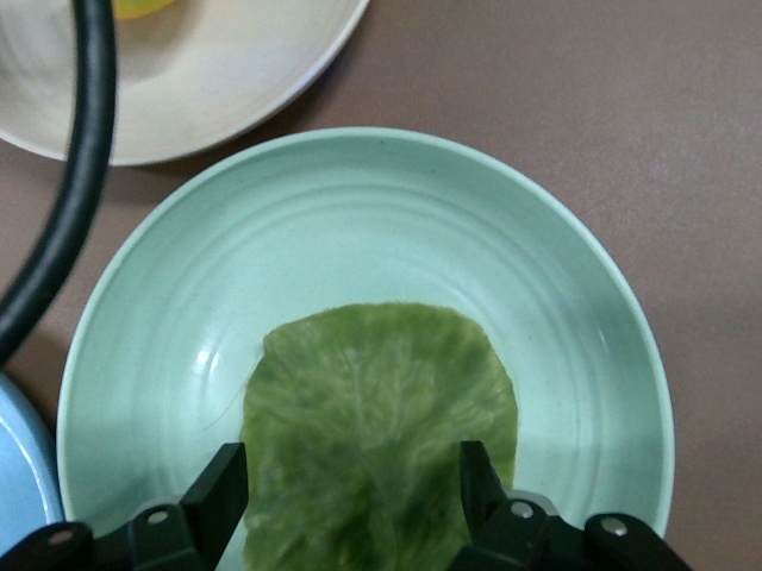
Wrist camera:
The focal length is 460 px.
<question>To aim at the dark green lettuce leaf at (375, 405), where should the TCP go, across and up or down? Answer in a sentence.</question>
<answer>The planar move that aligns the end effector with the dark green lettuce leaf at (375, 405) is 0.3 in right and 0.8 in up.</answer>
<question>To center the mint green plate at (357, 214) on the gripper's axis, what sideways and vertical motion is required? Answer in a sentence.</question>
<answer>The sideways and vertical offset from the gripper's axis to the mint green plate at (357, 214) is 0.1 in right and 3.4 in up.</answer>
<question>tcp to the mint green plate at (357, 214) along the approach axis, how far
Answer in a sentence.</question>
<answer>Along the gripper's pointing direction, the mint green plate at (357, 214) lies ahead of the fingertips by 0.6 in.</answer>
